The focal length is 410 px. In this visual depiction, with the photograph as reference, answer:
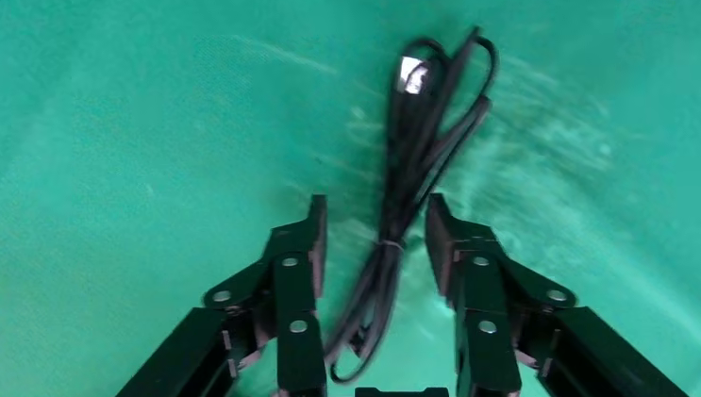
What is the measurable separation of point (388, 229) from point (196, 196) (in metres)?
0.083

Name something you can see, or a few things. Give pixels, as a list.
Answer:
- thin black cable (412, 154)

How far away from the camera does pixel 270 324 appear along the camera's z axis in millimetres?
116

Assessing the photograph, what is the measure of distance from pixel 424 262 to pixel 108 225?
0.140 metres

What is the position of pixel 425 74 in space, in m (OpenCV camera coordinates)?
(0.031, -0.051, 0.169)

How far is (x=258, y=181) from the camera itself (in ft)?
0.580

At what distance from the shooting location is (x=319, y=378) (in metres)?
0.080

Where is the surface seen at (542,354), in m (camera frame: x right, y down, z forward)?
(0.050, 0.040, 0.105)

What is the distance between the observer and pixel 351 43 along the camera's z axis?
0.549 feet

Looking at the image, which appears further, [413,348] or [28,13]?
[413,348]

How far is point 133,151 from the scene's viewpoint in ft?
0.547

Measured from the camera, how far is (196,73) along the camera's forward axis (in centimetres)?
16.2

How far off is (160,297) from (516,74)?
185 millimetres

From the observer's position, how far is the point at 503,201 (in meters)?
0.193

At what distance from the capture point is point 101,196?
0.169m
